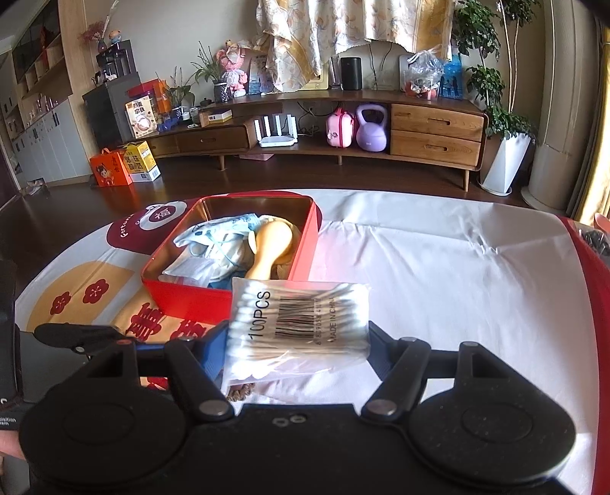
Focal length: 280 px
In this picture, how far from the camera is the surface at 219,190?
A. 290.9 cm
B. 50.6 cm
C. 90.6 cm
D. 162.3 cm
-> D
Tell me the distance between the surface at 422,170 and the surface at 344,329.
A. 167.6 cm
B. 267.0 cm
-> A
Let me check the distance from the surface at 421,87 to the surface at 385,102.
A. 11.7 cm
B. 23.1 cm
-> B
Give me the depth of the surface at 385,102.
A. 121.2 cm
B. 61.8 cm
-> A
